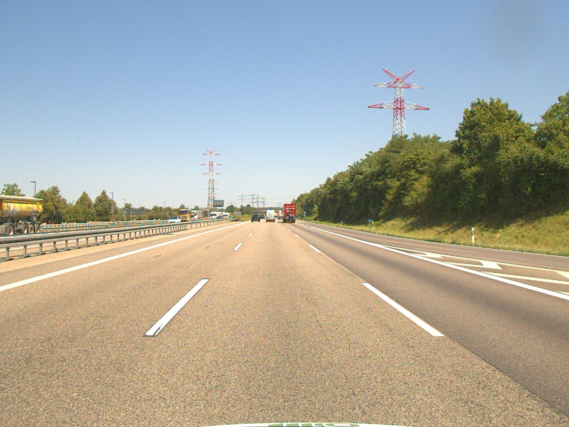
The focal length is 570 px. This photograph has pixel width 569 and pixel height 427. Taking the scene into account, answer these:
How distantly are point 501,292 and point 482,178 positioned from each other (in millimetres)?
35758

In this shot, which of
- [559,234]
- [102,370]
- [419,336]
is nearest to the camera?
[102,370]

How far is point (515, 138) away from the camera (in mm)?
47335

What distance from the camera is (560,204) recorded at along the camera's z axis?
3614 centimetres

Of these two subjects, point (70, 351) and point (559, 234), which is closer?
point (70, 351)

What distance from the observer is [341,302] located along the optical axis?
1051 cm

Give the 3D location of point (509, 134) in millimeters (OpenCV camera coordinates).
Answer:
(16770, -5589, 42823)

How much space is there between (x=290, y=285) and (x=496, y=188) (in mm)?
33993

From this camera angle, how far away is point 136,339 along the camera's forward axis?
23.4 feet

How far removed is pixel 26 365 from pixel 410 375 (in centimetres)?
382

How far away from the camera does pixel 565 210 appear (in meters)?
35.0

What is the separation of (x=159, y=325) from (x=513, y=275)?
11249 millimetres

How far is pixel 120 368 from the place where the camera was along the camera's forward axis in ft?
18.8

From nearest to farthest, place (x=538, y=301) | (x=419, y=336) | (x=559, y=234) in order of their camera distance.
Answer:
1. (x=419, y=336)
2. (x=538, y=301)
3. (x=559, y=234)

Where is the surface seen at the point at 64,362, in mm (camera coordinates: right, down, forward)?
(-2282, 1474, 5959)

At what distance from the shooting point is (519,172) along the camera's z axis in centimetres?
3890

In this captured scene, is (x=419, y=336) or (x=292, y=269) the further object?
(x=292, y=269)

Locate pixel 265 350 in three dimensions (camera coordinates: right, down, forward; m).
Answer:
(-0.22, 1.51, 6.66)

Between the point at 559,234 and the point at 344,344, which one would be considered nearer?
the point at 344,344

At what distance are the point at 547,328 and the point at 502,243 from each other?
84.3ft

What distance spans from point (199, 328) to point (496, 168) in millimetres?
39018

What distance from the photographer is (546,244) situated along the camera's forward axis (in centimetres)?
3164

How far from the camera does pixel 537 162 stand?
37.5m
